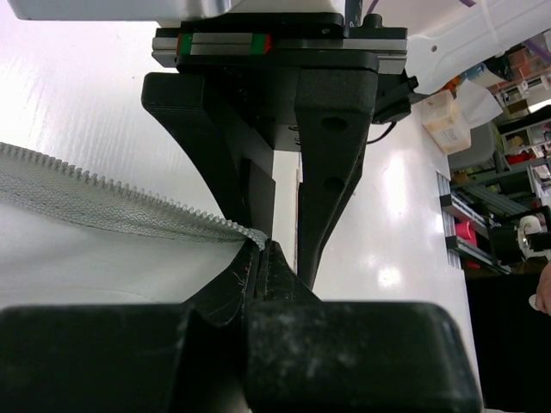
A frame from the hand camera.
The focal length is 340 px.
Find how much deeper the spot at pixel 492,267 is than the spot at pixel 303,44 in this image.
About 84.7 centimetres.
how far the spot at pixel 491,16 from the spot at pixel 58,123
41.8 centimetres or so.
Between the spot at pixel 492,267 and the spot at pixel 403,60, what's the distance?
My estimate is 104.2 centimetres.
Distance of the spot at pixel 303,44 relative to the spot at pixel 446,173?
It's about 93.6 centimetres.
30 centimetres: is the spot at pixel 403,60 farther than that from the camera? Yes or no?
No
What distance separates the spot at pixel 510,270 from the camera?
The camera is 101.0 centimetres from the spot at pixel 510,270.
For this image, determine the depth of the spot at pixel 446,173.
It's 91.9 centimetres away.
